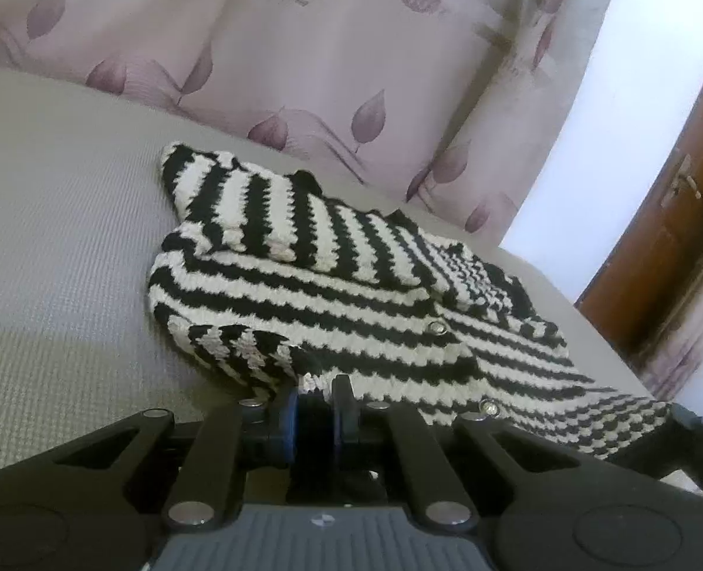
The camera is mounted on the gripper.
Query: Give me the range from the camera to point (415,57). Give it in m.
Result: ~0.594 m.
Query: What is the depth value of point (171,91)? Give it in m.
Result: ~0.517 m.
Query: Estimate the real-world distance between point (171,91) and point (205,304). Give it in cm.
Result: ~41.9 cm.
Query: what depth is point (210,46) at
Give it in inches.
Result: ~19.1 in.
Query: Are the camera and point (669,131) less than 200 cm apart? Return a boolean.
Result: True
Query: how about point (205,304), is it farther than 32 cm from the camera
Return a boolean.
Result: False
